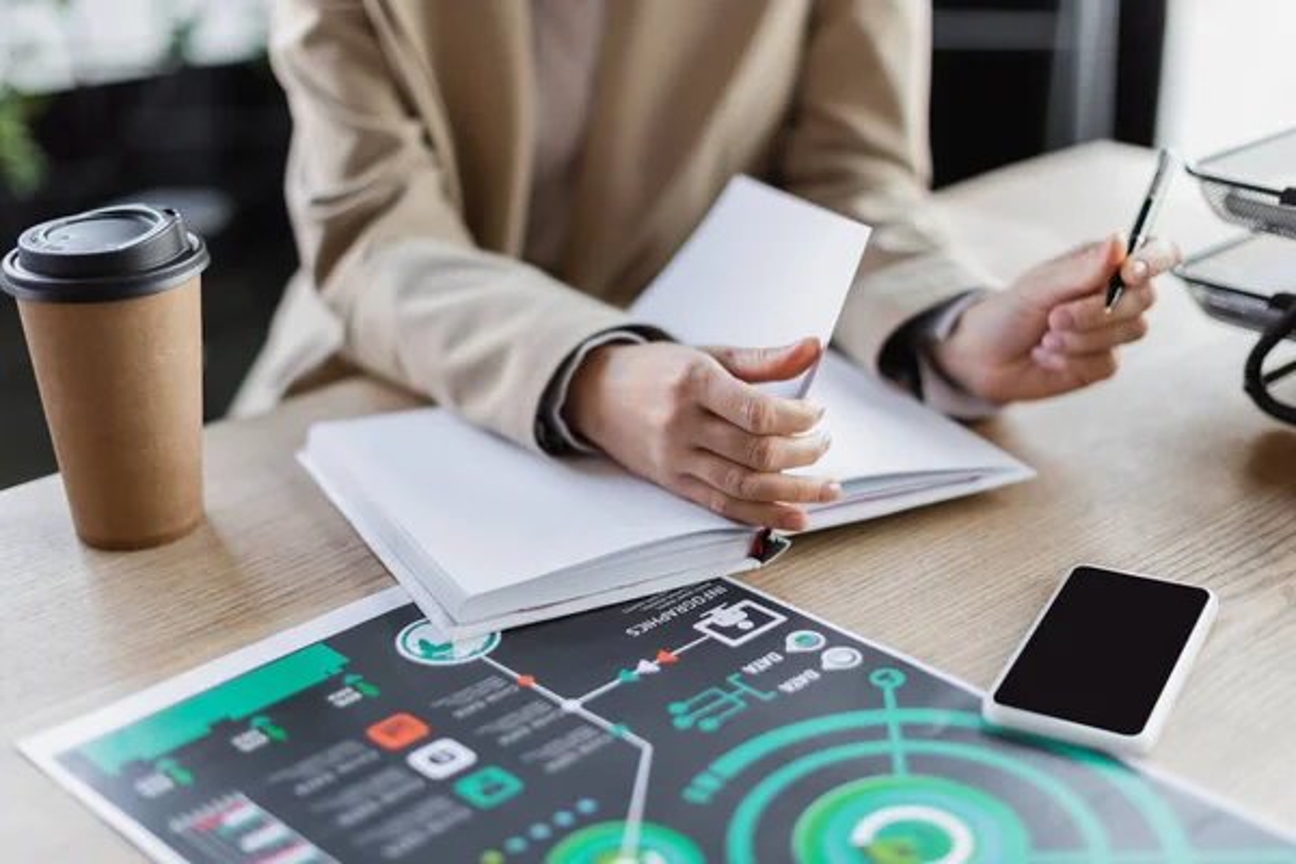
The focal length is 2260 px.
<question>What's the z-distance of the notebook page at (502, 500) from the camera? Round it. Say it as you would aloud.</question>
<answer>ninety-nine centimetres</answer>
<question>Estimate the extra distance from the camera to the pen at (1143, 219) compared with the smartphone at (1104, 662). Round it. Say it as you would aloud.</question>
<answer>fifteen centimetres</answer>
<question>How far does the spot at pixel (1271, 711) lie from the point of view of this shot? Round it. Say it as you would aloud.</question>
<answer>eighty-six centimetres</answer>
<question>Determine whether the spot at pixel (1033, 430) is positioned farther from the camera than the spot at pixel (562, 709).</question>
<answer>yes</answer>
<question>Give an estimate of the distance between the notebook page at (502, 500) and the spot at pixel (1033, 430). Round it. Say it as you would aloud.</question>
<answer>twenty-seven centimetres</answer>
<question>Depth to the spot at pixel (1243, 441), please. Round it. Say it as you would aloud.</question>
<answer>one hundred seven centimetres</answer>
<question>Measure the straight-line distance from the pen at (1143, 219) to the smartphone at (1104, 662). Round it. Say it as you would aloud.</question>
<answer>twenty-four centimetres</answer>
<question>From the spot at pixel (1243, 441), how far is the spot at pixel (1271, 711)? Round it. Say it as you would aloud.</question>
<answer>twenty-four centimetres</answer>
